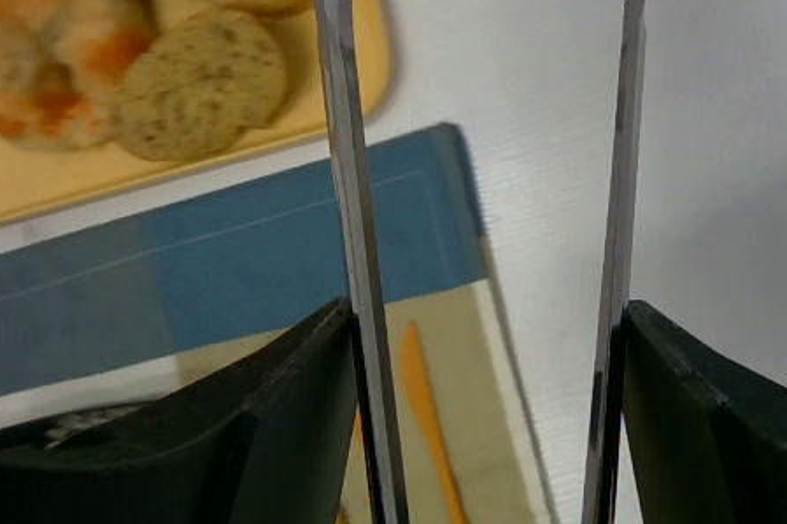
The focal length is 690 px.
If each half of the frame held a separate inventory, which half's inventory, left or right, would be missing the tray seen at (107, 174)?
Right.
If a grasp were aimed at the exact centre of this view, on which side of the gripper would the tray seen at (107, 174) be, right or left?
Left.
